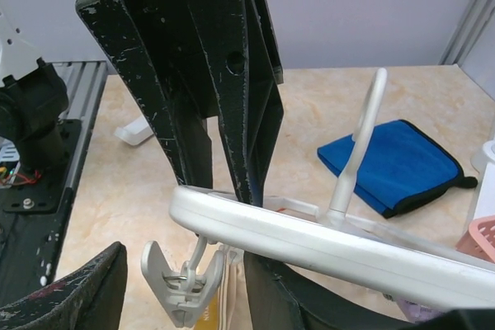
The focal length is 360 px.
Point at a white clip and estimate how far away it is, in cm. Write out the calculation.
Location: (183, 289)
Edge pixels: (149, 286), (221, 279)
Size in pixels = √((221 - 149)² + (286 - 279)²) = 72 px
Physical size ≈ 2.8 cm
Depth = focal length × physical size / size in pixels = 360 × 2.8 / 72 = 14.0 cm
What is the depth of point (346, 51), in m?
0.729
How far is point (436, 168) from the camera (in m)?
0.489
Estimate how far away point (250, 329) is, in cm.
33.9
